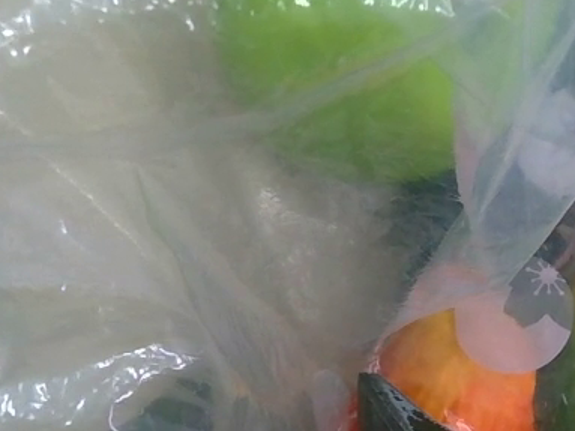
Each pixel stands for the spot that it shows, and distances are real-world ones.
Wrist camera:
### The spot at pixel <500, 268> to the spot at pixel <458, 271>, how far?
Roughly 1 cm

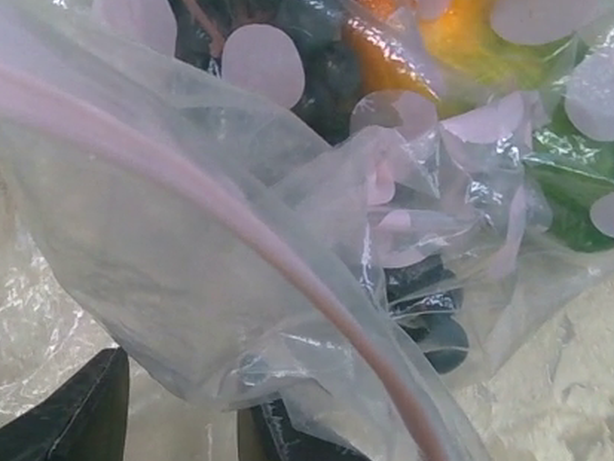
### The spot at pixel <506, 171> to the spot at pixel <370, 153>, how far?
Roughly 4 cm

